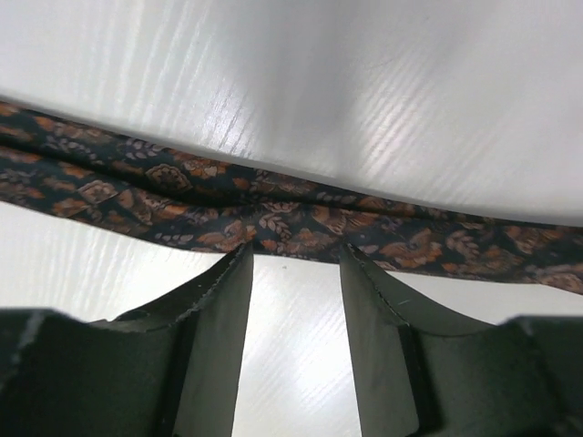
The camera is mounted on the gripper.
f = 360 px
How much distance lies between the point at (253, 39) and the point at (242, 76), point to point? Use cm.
It's about 1.5 centimetres.
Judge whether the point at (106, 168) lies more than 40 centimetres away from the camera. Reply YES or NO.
NO
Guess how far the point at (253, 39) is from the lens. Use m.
Close to 0.142 metres.
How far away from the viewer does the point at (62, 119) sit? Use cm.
15.7 centimetres from the camera.
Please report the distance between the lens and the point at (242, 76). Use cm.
I'd estimate 14.9 centimetres.
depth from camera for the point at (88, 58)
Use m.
About 0.146 metres from the camera.
